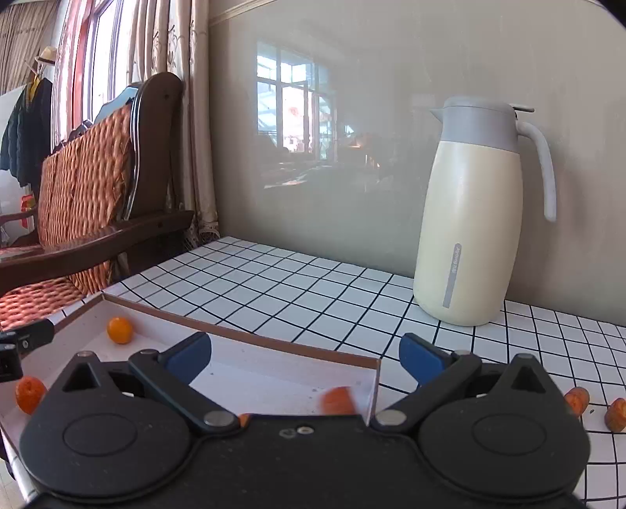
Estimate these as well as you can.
depth at the tiled table at (274,290) - 41.9 cm
sensor-to-jug at (470,219) distance - 28.1 cm
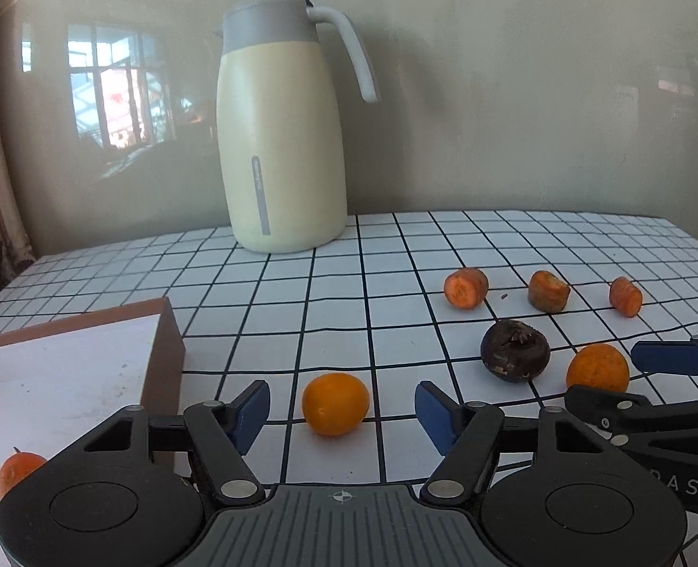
depth at the white grid-pattern cloth at (343,283) - 30.2 cm
sensor-to-spot at (326,391) distance - 16.1 cm
